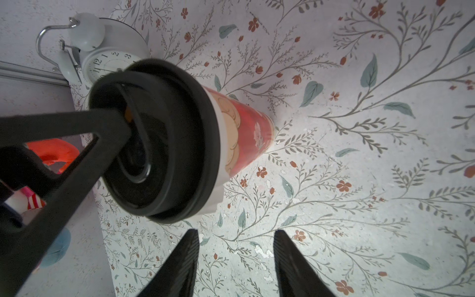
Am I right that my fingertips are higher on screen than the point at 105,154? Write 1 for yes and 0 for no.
0.

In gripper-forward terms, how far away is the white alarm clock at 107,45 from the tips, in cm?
Close to 22.0 cm.

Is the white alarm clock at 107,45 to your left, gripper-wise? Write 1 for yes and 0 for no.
1

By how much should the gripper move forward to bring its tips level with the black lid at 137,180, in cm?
Something like 0.5 cm.

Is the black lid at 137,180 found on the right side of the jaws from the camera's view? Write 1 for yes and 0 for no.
0

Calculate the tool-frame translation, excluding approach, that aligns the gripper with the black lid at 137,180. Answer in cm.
Go 5.1 cm to the left and 3.5 cm up.

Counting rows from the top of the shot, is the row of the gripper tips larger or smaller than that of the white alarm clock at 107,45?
The row number is larger for the gripper tips.

